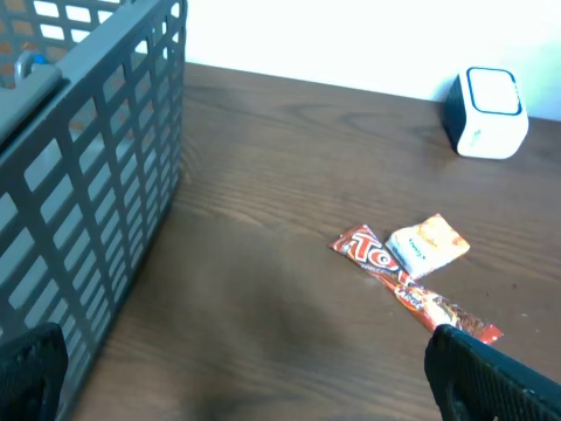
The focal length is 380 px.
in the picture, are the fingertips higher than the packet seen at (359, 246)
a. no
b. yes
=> a
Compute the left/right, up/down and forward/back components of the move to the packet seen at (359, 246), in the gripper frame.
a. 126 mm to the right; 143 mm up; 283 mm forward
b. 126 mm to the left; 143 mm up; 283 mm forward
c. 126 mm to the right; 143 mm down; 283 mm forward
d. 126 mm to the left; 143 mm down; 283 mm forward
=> c
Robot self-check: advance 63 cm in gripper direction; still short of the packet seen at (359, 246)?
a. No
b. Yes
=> a
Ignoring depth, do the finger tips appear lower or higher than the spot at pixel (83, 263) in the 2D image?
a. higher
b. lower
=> b
